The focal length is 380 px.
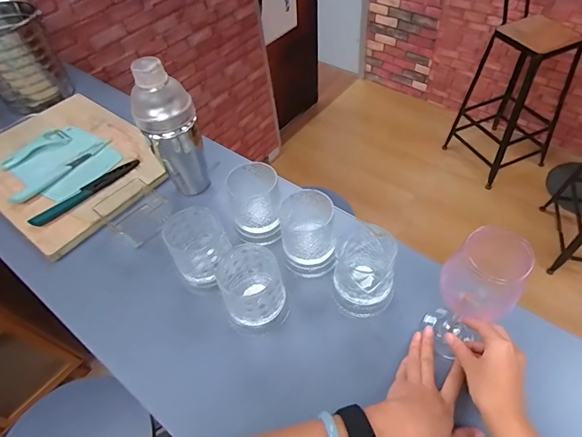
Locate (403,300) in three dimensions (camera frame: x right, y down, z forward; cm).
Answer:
(15.4, 11.1, 50.9)

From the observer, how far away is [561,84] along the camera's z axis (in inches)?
71.83

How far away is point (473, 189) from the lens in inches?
78.49

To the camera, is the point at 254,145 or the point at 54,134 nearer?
the point at 54,134

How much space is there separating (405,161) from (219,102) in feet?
3.430

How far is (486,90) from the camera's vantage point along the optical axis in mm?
2127

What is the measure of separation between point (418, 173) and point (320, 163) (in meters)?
0.546

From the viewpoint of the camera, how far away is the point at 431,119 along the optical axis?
221.1 cm

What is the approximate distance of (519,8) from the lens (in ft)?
5.799

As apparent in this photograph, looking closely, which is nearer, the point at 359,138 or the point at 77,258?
the point at 77,258

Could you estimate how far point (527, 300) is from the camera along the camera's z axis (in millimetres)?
1374

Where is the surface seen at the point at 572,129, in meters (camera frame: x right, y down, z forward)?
(1.528, -0.484, 1.958)

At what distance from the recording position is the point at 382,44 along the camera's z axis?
2.447m

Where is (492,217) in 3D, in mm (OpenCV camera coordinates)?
(1037, -7, 1879)

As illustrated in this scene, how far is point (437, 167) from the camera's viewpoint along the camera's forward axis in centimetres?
207.2

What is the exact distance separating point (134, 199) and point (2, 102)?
39.7cm

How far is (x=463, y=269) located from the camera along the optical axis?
0.357 meters

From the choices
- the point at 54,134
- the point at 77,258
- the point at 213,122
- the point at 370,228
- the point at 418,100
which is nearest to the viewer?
the point at 370,228

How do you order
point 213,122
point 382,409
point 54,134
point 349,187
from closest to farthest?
point 382,409 < point 54,134 < point 213,122 < point 349,187

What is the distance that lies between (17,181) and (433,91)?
7.683 ft

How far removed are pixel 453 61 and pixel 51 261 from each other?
7.627 ft

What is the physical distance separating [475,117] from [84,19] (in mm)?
2055

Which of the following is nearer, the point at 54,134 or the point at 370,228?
the point at 370,228
